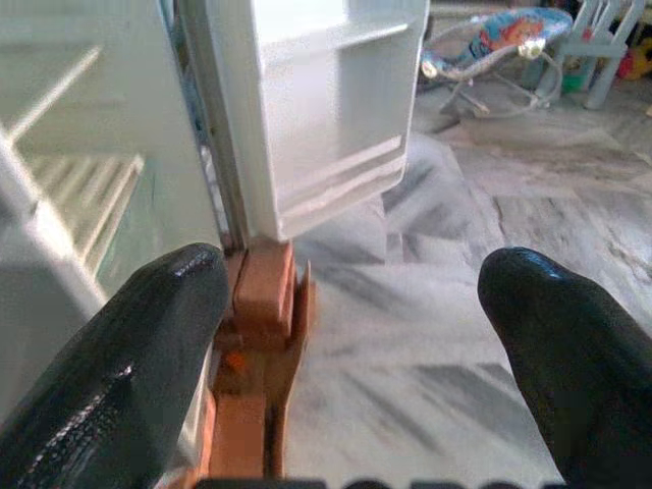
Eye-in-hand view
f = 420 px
Point x=184, y=202 sits 75 centimeters from the camera.
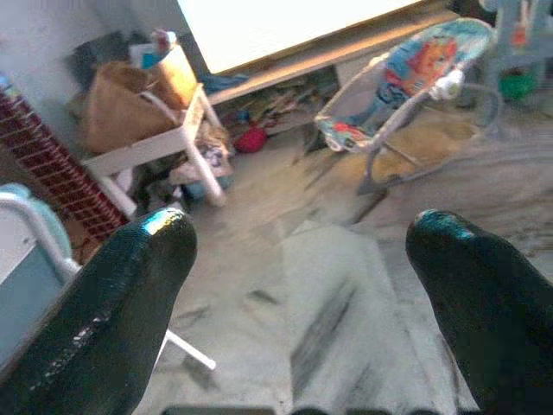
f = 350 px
Point x=288, y=336 sits 98 centimeters from the camera.
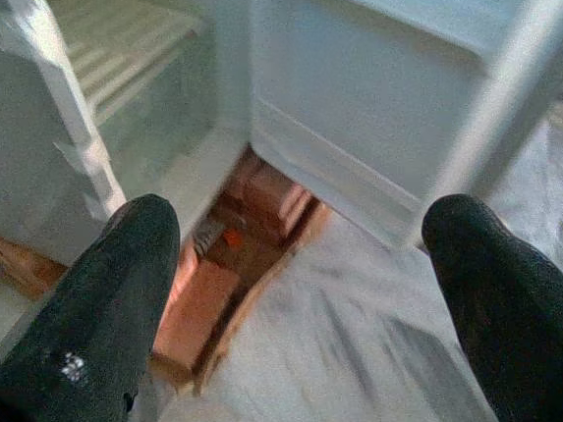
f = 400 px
Point x=533, y=339 sits 7 centimeters from the camera.
